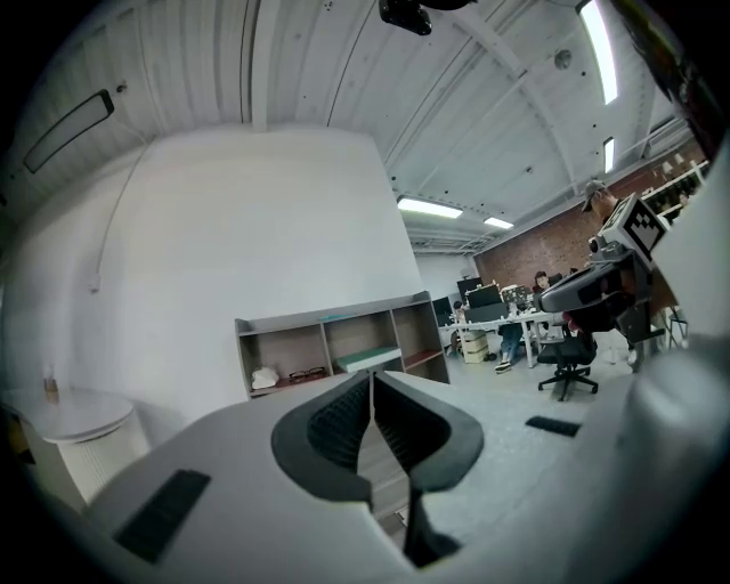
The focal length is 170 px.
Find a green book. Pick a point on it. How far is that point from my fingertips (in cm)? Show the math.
Where the fingertips would meet: pixel (379, 369), depth ≈ 11.0 cm
Green book: pixel (367, 359), depth ≈ 62.7 cm
Forward = object depth - fingertip depth = 62.7 - 11.0 = 51.7 cm
Right of the fingertips ≈ -0.6 cm
Down from the fingertips ≈ 21.0 cm
Distance = sqrt(forward^2 + right^2 + down^2) = sqrt(51.7^2 + (-0.6)^2 + 21.0^2) = 55.8 cm
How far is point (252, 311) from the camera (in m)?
0.646
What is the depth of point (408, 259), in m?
1.034
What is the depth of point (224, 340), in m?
0.571
